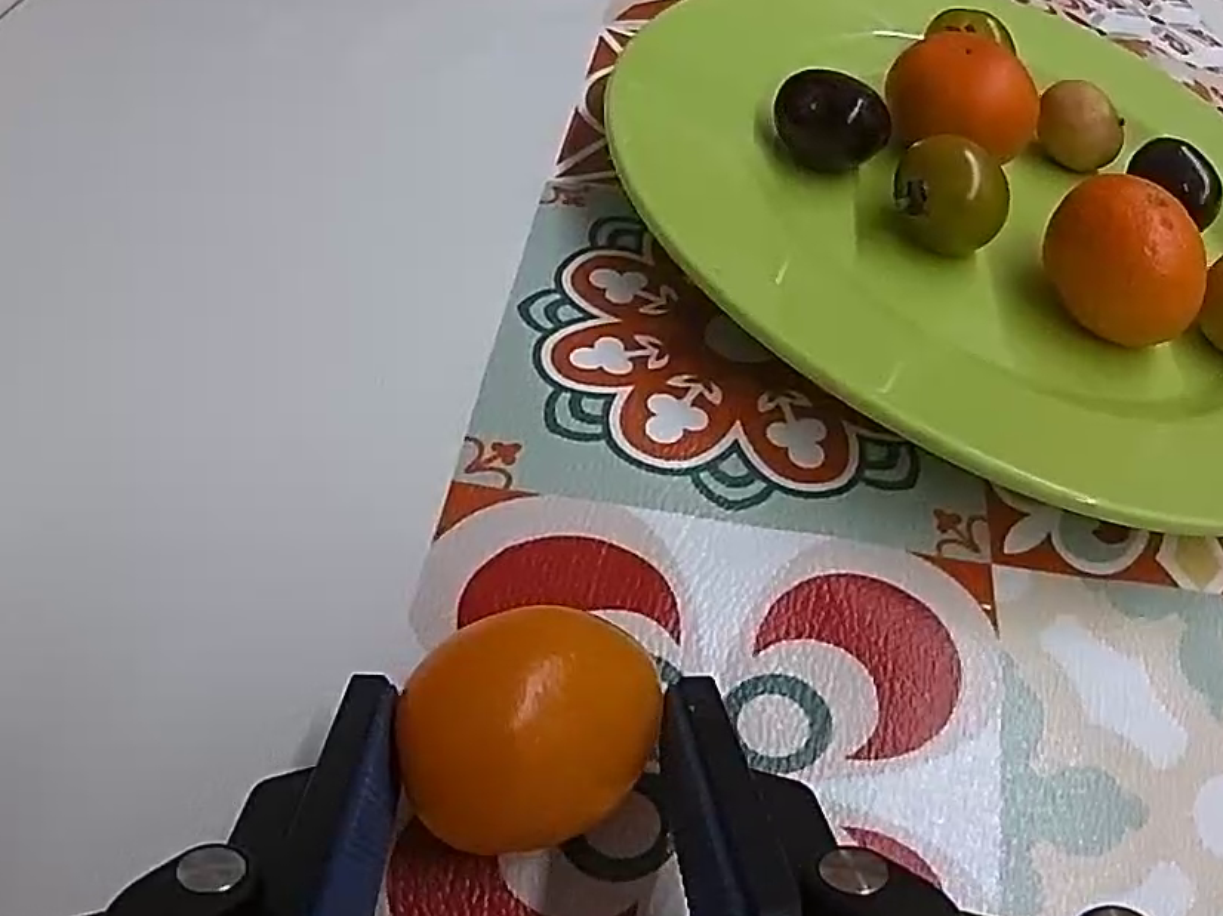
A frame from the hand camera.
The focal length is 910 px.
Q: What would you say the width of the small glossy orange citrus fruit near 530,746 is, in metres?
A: 0.034 m
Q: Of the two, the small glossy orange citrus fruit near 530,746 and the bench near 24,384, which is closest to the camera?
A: The small glossy orange citrus fruit
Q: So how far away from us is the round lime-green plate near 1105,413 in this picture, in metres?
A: 0.159 m
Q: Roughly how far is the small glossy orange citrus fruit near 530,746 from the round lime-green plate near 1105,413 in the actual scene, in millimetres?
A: 137 mm
